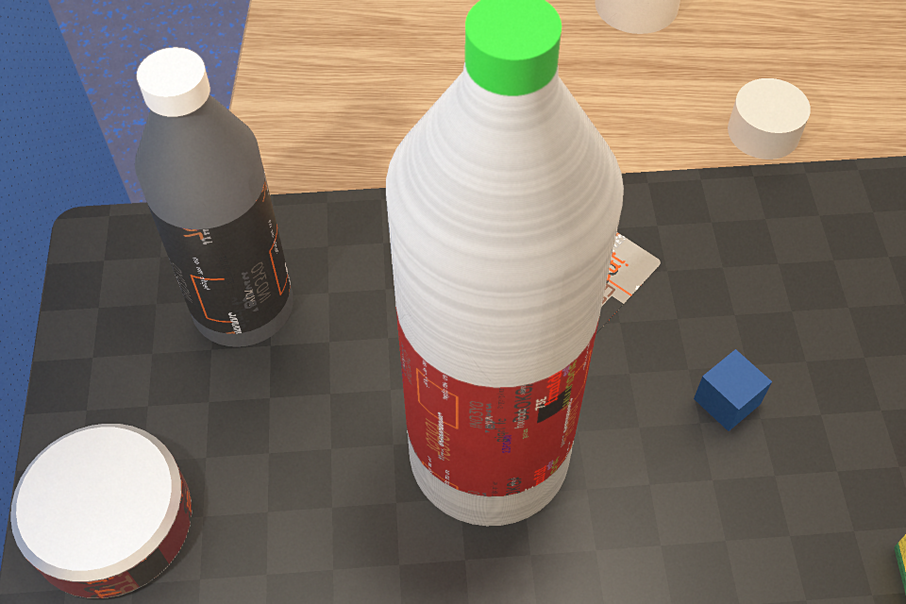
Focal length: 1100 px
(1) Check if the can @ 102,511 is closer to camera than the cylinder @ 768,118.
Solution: yes
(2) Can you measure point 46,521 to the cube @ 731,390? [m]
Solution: roughly 0.360 m
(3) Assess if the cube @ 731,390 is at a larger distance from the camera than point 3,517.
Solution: no
